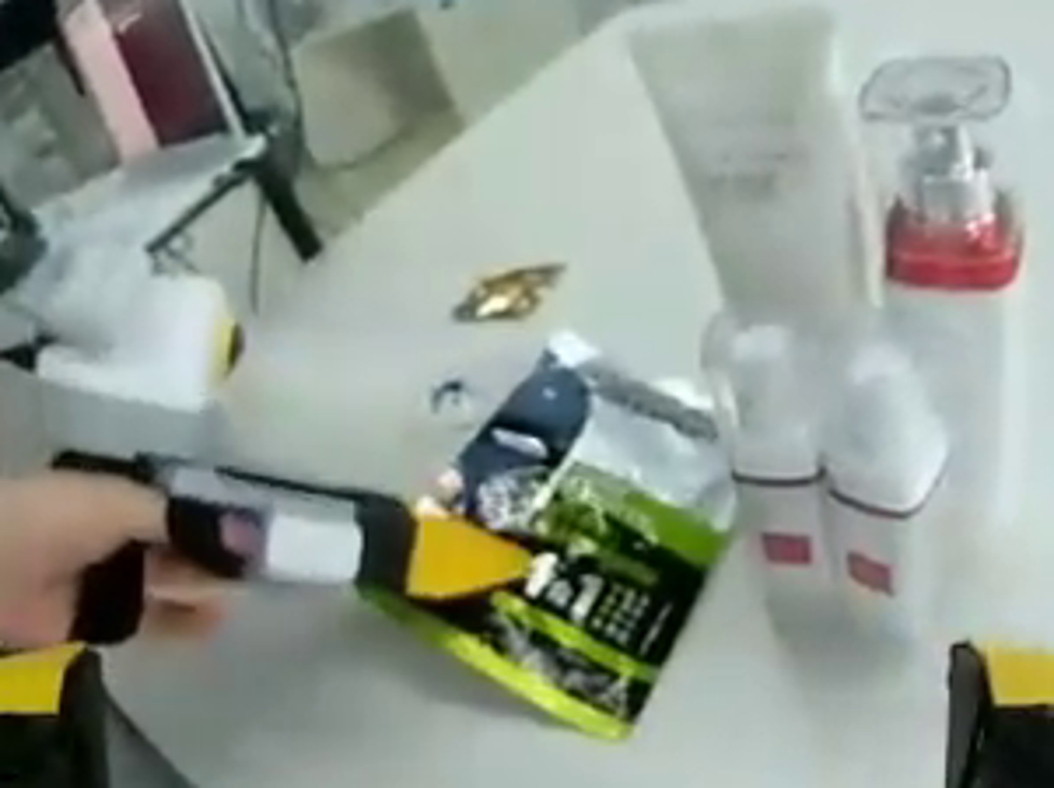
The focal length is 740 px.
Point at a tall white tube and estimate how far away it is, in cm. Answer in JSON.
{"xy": [765, 169], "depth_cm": 19.0}
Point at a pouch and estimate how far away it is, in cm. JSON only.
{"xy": [590, 537], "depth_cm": 27.6}
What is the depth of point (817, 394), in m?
0.170
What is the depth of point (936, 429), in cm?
15.9
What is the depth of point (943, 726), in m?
0.177
